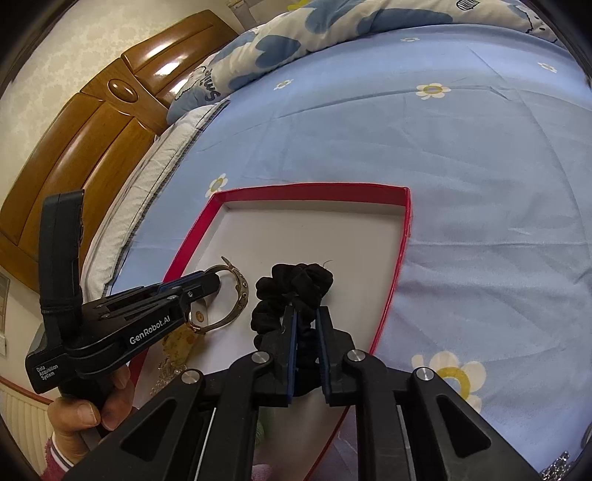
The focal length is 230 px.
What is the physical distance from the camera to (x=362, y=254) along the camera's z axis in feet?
0.490

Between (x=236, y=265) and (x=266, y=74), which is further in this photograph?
(x=266, y=74)

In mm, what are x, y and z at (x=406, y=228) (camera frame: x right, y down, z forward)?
(59, -14, 116)

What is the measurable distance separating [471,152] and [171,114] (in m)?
0.944

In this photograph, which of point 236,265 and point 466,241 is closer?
point 466,241

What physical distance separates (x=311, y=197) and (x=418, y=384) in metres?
0.155

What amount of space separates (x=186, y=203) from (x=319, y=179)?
244mm

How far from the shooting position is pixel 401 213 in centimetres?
14.3

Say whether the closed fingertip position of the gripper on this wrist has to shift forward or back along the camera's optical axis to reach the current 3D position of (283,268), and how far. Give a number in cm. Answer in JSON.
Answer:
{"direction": "forward", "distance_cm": 2.0}

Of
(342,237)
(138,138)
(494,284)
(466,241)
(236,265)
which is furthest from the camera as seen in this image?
(138,138)

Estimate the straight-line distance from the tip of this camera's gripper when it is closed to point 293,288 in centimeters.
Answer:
1.9

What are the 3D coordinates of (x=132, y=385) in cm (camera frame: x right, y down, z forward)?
(-12.5, 9.7, 11.3)

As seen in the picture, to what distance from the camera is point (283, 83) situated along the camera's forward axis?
0.416m

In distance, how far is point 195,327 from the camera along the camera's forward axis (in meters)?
0.170

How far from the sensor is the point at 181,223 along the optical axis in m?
0.311

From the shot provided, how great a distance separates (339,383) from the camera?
7.0 centimetres

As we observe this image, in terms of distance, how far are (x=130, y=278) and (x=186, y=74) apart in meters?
1.094

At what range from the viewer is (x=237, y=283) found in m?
0.188

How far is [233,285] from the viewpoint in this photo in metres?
0.195

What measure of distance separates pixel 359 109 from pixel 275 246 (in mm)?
198

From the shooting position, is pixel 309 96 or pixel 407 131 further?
pixel 309 96

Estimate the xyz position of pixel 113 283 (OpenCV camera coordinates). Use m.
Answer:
(-0.427, 0.066, 0.388)

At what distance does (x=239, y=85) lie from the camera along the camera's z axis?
58.2 centimetres

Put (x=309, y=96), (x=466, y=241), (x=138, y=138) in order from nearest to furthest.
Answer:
(x=466, y=241)
(x=309, y=96)
(x=138, y=138)

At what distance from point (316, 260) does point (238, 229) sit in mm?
103

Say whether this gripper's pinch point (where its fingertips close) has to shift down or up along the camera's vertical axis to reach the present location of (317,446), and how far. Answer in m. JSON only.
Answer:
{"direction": "down", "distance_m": 0.076}

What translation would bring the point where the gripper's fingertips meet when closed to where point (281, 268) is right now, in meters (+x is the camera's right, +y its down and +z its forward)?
(-0.014, -0.027, 0.021)
